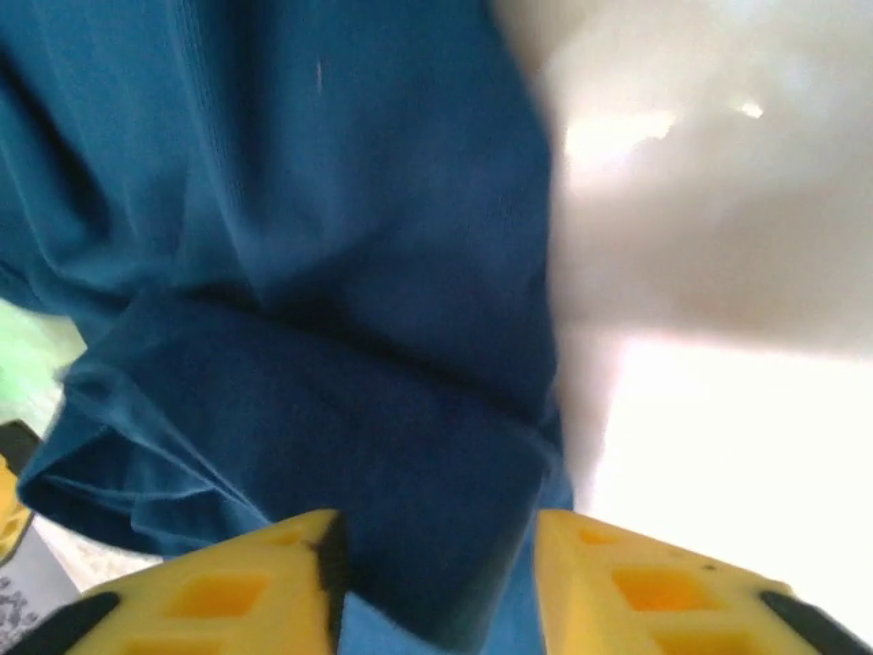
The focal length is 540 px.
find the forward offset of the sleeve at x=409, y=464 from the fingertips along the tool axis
1.6 centimeters

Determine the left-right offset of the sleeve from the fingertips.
left by 0.6 centimeters

